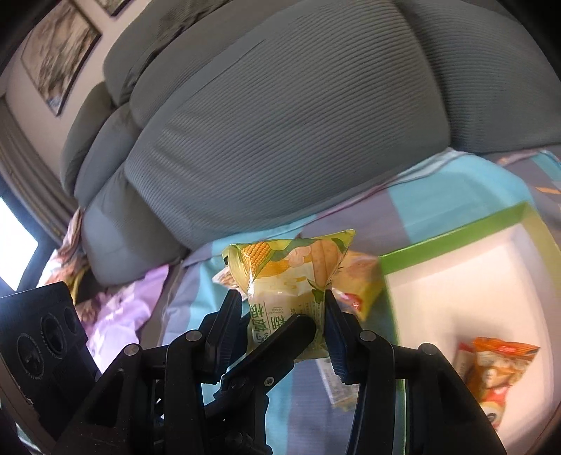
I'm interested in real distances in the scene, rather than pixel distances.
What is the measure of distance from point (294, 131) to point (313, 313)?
0.897ft

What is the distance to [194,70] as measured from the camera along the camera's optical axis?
0.331m

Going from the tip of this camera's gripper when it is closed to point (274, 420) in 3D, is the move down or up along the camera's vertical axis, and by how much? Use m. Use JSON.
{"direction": "down", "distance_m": 0.176}

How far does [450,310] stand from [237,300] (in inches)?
8.51

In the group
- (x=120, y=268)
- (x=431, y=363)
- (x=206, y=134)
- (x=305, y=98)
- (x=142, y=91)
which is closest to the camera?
(x=431, y=363)

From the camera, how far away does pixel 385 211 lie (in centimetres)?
30.6

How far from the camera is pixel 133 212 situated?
1.571 ft

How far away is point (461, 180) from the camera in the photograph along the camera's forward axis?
0.818 feet

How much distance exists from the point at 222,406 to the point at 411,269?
0.209 m

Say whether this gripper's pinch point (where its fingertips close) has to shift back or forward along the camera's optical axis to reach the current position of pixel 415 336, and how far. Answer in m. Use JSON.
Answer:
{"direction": "forward", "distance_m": 0.045}

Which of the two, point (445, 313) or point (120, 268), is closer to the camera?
point (445, 313)

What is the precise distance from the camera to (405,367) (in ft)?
0.200

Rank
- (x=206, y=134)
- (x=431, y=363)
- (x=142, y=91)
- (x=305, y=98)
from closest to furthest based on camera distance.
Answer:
(x=431, y=363) < (x=305, y=98) < (x=206, y=134) < (x=142, y=91)

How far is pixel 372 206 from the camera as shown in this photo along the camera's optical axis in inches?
12.82

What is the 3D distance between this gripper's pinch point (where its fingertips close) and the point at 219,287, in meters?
0.282

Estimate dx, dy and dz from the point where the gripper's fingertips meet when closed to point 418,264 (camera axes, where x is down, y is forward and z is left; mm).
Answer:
(-11, 60, -141)

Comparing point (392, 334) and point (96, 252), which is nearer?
point (392, 334)

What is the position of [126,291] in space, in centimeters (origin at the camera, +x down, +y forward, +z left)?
(17.8, 59.1, 52.2)

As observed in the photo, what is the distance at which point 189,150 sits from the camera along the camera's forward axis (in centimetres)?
34.3

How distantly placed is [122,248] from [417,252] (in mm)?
690

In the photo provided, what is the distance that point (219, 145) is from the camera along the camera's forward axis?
0.325 meters

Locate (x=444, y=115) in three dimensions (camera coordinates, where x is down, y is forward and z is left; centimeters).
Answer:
(-22.2, 25.3, -29.3)

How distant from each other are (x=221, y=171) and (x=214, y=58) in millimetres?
223

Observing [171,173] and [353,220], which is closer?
[353,220]

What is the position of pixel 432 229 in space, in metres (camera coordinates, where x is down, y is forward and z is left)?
(-0.014, 0.241, -0.207)

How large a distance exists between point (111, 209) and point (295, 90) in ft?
1.875

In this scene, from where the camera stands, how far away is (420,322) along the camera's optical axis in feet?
0.592
